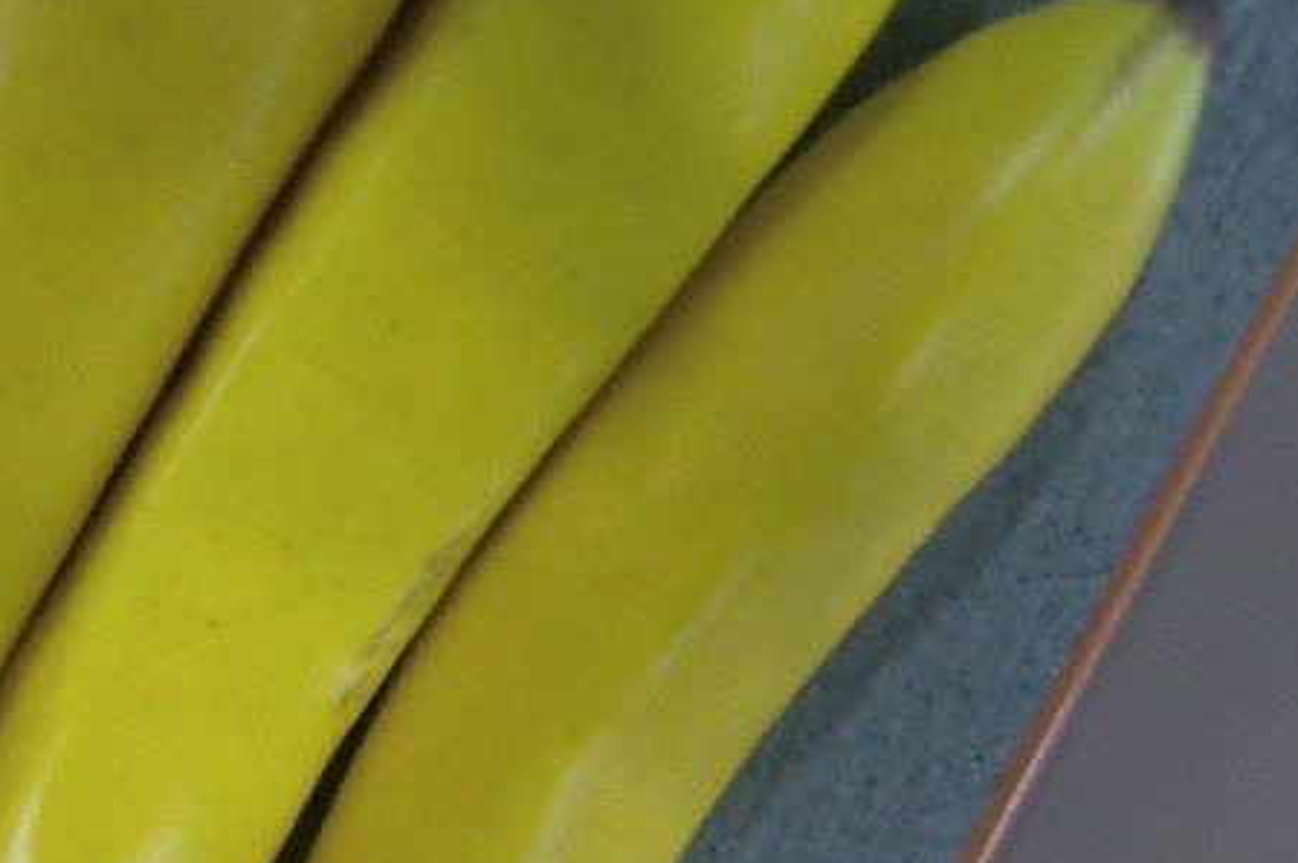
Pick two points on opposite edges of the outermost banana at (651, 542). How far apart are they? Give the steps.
Actual size ~ 3.6 cm
Opposite edges: (540, 474), (826, 649)
Size in pixels = sqrt((826 - 540)**2 + (649 - 474)**2) = 335 px
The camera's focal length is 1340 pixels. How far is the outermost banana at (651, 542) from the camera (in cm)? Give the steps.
Depth = focal length * actual size / size in pixels = 1340 * 3.6 / 335 = 14.4 cm
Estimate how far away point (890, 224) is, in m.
0.131
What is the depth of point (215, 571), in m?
0.132
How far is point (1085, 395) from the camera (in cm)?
16.9
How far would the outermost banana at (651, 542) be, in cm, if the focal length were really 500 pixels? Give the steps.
Depth = focal length * actual size / size in pixels = 500 * 3.6 / 335 = 5.4 cm
